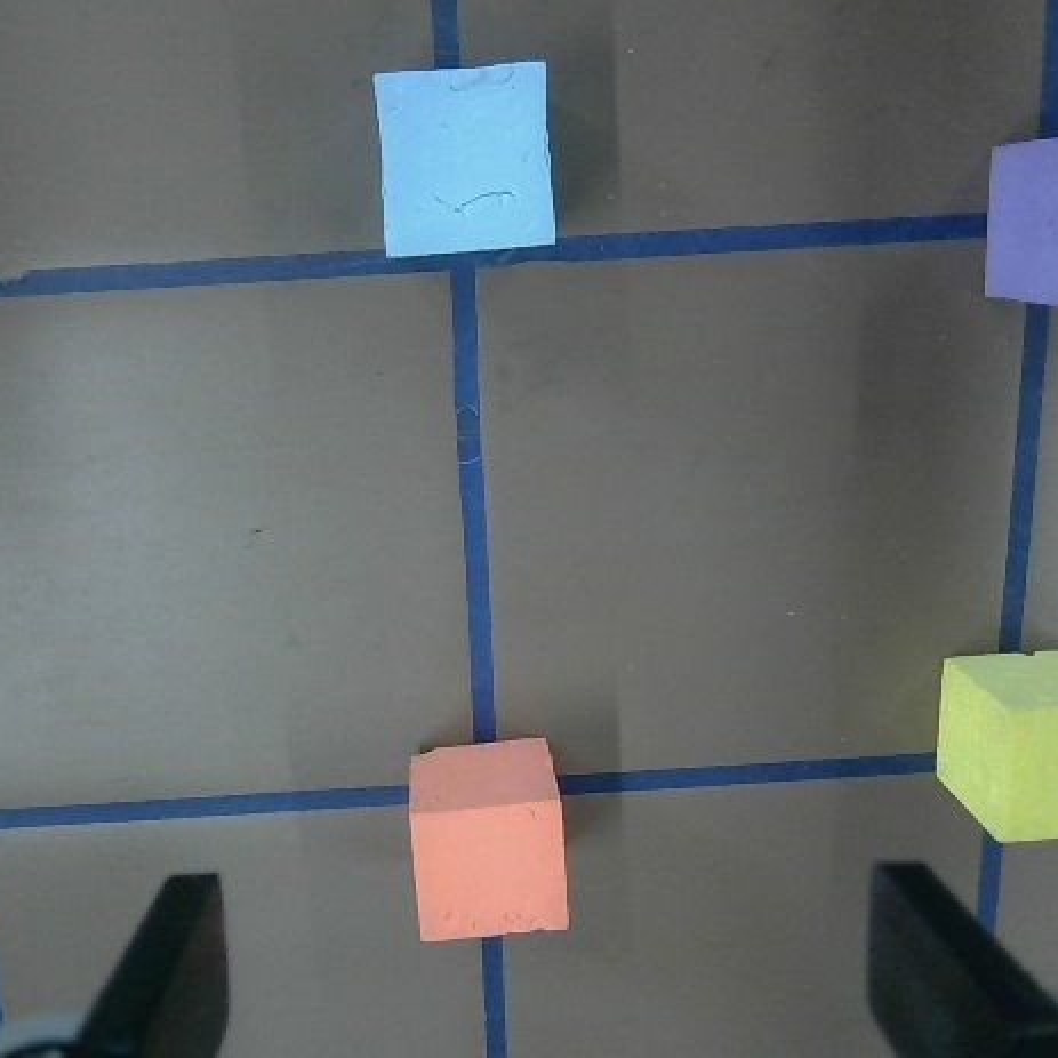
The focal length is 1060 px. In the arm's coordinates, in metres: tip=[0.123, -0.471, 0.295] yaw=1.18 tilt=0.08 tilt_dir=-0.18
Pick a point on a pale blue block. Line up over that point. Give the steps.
Pale blue block: at (465, 131)
Spot straight below the gripper: (479, 516)
Error right in the image ~ -0.004 m
Error up in the image ~ 0.146 m
Image right, in the arm's axes = (cos(yaw), sin(yaw)) = (cos(1.18), sin(1.18)) = (0.381, 0.925)
Image up, in the arm's axes = (-sin(yaw), cos(yaw)) = (-0.925, 0.381)
Move = error right * image right + error up * image up = -0.004 * (0.381, 0.925) + 0.146 * (-0.925, 0.381) = (-0.137, 0.052) m
Goal = tip + move = (0.123, -0.471) + (-0.137, 0.052) = (-0.014, -0.419) m
Distance to move = sqrt((-0.137)**2 + 0.052**2) = 0.147 m
Lined up already (within 0.02 m)? 0.147 >= 0.02, so no
